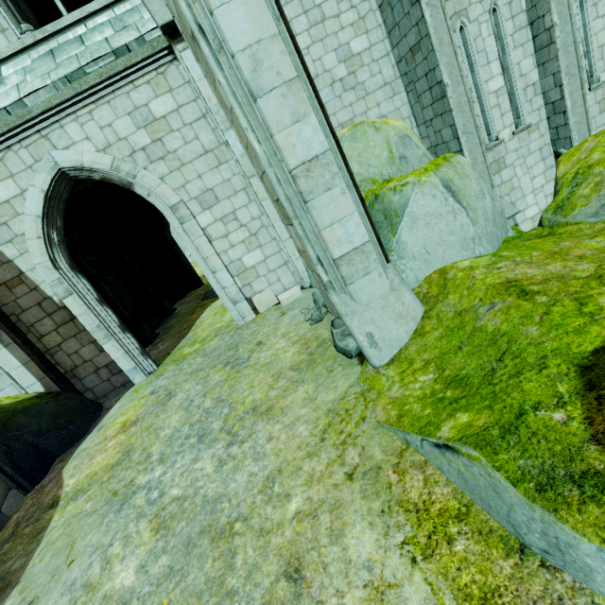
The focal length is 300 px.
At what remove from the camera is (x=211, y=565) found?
2486 mm

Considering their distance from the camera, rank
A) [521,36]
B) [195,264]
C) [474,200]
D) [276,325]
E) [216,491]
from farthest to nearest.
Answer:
[195,264] → [521,36] → [276,325] → [474,200] → [216,491]

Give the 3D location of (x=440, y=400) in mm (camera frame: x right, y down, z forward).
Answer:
(1162, 821, 2537)

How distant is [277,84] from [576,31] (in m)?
9.41

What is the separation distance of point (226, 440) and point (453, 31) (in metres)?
10.2

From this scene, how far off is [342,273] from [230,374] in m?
3.08

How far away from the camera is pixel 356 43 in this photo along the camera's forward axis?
7.95 metres

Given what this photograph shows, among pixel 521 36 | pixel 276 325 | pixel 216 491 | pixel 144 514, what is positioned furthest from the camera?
pixel 521 36

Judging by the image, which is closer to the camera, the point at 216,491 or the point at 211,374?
the point at 216,491

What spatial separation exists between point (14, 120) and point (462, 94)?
959 cm

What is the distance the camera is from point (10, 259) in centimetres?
650

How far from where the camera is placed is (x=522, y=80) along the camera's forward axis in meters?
8.05

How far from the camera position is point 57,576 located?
3229mm

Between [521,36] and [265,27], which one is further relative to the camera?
[521,36]

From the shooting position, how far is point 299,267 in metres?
7.45

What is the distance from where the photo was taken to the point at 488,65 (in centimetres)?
777

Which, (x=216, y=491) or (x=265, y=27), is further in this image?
(x=216, y=491)

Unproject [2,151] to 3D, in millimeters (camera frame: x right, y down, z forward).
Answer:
(-5941, -2985, 5988)

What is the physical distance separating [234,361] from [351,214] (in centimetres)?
381

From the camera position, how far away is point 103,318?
23.6 ft

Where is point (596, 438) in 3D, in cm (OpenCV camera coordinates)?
(151, 69, 155)

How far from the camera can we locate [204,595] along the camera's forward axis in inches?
90.9

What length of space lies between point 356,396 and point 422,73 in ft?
27.3
